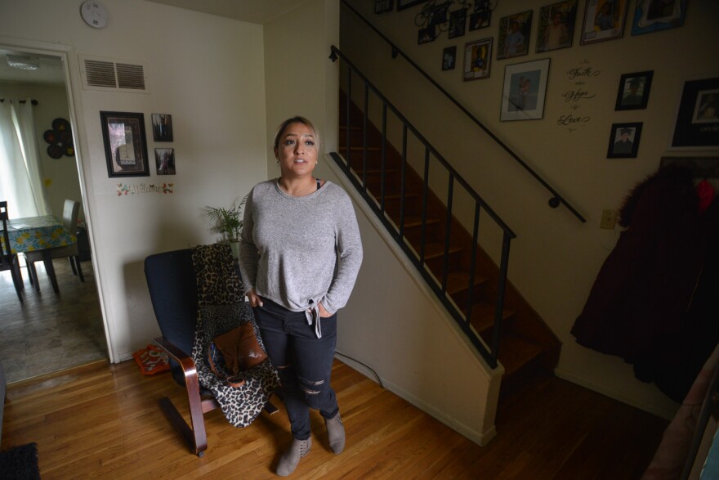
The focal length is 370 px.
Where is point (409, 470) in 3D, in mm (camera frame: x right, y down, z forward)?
(232, 1065, 1711)

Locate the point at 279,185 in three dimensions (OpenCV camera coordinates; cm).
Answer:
(-33, -23, 154)

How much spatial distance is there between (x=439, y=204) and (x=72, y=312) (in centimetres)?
336

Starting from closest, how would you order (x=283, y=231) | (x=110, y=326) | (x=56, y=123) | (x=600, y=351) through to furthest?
(x=283, y=231)
(x=600, y=351)
(x=110, y=326)
(x=56, y=123)

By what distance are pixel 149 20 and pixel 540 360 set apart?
3.31 meters

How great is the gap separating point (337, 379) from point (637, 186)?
6.75 feet

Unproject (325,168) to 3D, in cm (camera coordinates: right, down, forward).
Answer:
(-22, -46, 239)

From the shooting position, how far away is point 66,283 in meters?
4.14

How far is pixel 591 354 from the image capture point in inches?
90.0

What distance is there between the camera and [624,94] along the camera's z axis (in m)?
2.01

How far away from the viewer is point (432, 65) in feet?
9.24

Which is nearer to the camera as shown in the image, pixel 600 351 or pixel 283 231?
pixel 283 231

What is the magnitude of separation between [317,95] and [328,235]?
51.9 inches

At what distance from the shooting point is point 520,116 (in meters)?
2.40

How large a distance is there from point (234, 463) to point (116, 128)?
2049mm

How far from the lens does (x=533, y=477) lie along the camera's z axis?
1.67m

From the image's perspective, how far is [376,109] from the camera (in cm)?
323

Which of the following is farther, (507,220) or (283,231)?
(507,220)

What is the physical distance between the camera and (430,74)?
2.85 m

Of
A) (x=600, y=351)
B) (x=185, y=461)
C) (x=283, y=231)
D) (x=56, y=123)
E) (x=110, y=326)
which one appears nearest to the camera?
(x=283, y=231)

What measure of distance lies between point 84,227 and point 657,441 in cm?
614

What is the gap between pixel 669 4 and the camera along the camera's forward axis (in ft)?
6.00

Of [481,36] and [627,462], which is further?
[481,36]
